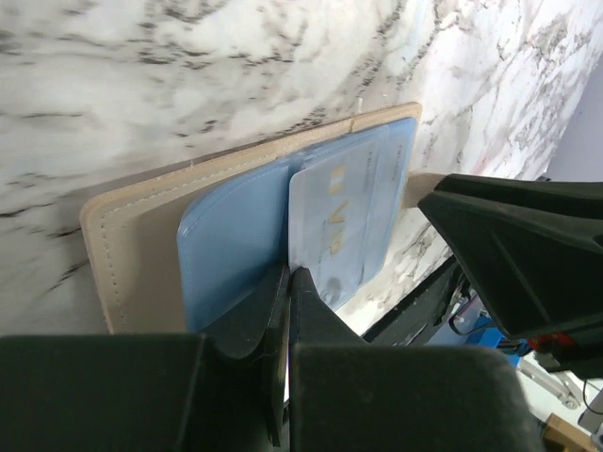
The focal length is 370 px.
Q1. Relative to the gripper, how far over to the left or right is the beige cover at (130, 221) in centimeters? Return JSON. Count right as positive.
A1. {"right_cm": -3.6}

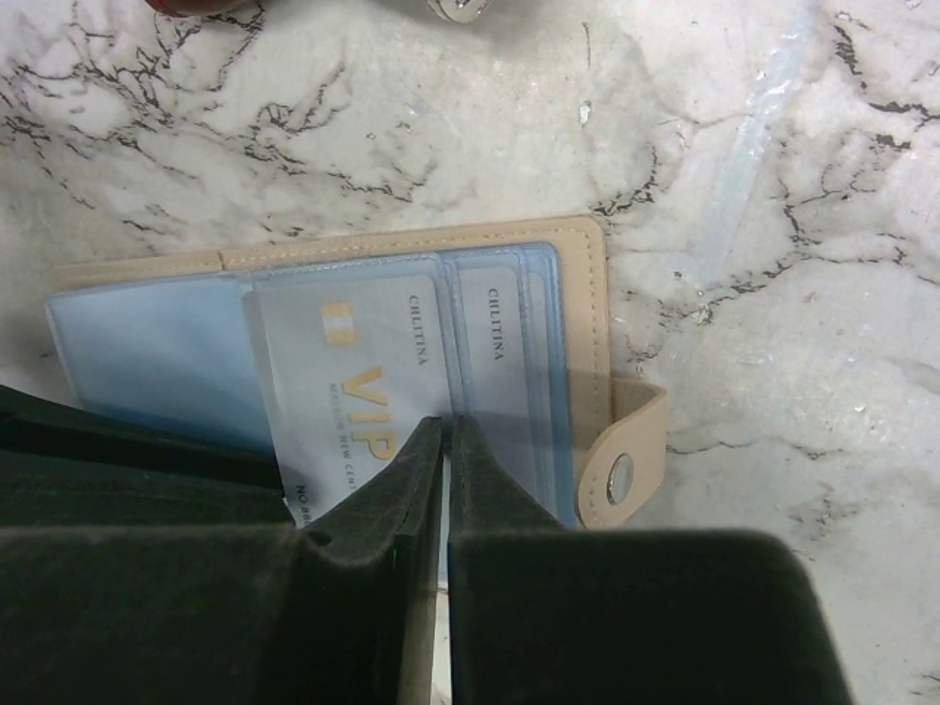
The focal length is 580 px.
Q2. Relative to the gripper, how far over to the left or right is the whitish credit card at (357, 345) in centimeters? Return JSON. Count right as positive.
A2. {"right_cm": -2.4}

